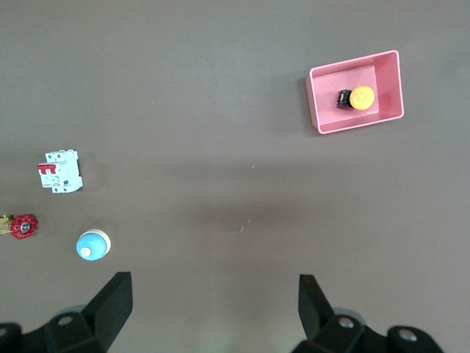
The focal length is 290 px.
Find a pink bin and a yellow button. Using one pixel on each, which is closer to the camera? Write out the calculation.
Pink bin: pixel (377, 70), depth: about 51.4 cm
Yellow button: pixel (361, 98), depth: about 45.7 cm
Depths: 45.7 < 51.4
Closer to the camera: yellow button
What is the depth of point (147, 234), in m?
0.60
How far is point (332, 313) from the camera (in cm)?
11.5
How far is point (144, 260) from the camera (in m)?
0.61
